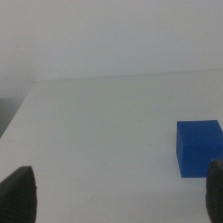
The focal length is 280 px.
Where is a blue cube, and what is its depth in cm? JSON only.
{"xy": [201, 147], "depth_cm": 30.9}
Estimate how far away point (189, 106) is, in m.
0.490
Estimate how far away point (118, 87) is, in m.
0.584
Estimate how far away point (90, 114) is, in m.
0.495
